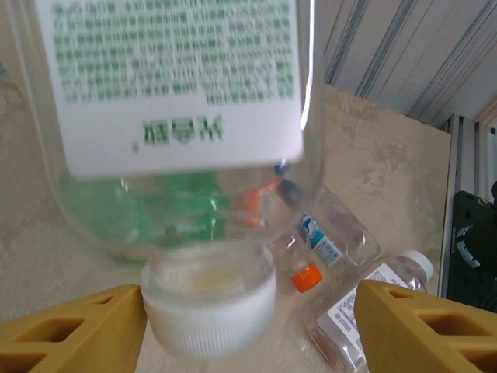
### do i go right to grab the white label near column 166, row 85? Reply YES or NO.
NO

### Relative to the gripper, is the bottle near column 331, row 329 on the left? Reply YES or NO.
NO

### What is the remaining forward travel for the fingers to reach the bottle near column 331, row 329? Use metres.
about 0.130 m

